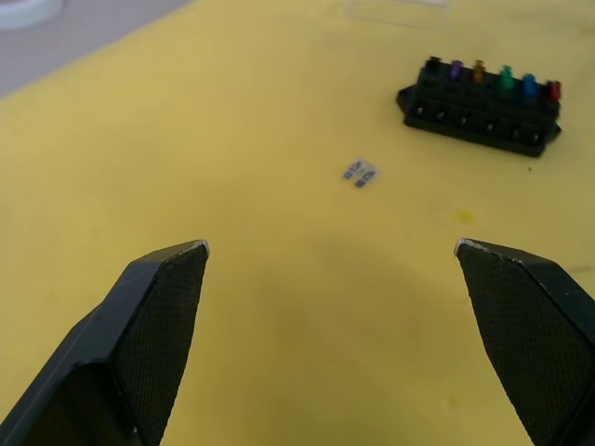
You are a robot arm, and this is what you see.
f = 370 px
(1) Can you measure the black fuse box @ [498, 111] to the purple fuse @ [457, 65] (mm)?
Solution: About 42 mm, straight-line.
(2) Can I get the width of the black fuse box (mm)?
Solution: 48 mm wide.
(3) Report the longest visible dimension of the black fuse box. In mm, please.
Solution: I'd guess 92 mm.
